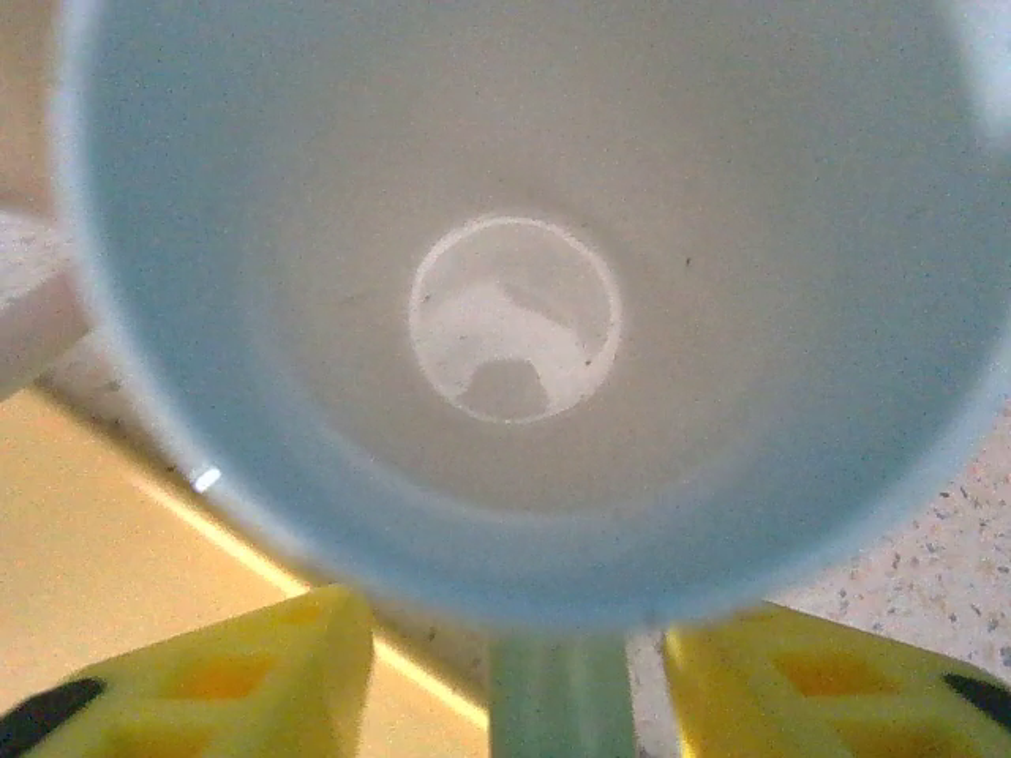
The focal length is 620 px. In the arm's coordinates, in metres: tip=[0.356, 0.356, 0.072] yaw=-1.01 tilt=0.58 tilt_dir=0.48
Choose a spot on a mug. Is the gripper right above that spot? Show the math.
Mug: pixel (514, 316)
Spot straight below the gripper: (504, 559)
Error right in the picture ≈ 0.002 m
Error up in the picture ≈ 0.056 m
Picture right, in the arm's axes = (cos(yaw), sin(yaw)) = (cos(-1.01), sin(-1.01)) = (0.532, -0.847)
Picture up, in the arm's axes = (-sin(yaw), cos(yaw)) = (0.847, 0.532)
Move = error right · picture right + error up · picture up = 0.002 · (0.532, -0.847) + 0.056 · (0.847, 0.532) = (0.048, 0.028) m
Goal = tip + move = (0.356, 0.356) + (0.048, 0.028) = (0.404, 0.384) m
Length of the move = √(0.048² + 0.028²) = 0.056 m
Lined up (within 0.02 m)? 0.056 ≥ 0.02, so no
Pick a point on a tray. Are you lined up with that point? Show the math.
Tray: pixel (111, 553)
Spot straight below the gripper: (504, 559)
Error right in the picture ≈ -0.090 m
Error up in the picture ≈ 0.002 m
Picture right, in the arm's axes = (cos(yaw), sin(yaw)) = (cos(-1.01), sin(-1.01)) = (0.532, -0.847)
Picture up, in the arm's axes = (-sin(yaw), cos(yaw)) = (0.847, 0.532)
Move = error right · picture right + error up · picture up = -0.090 · (0.532, -0.847) + 0.002 · (0.847, 0.532) = (-0.046, 0.077) m
Goal = tip + move = (0.356, 0.356) + (-0.046, 0.077) = (0.310, 0.433) m
Length of the move = √((-0.046)² + 0.077²) = 0.090 m
Lined up (within 0.02 m)? 0.090 ≥ 0.02, so no
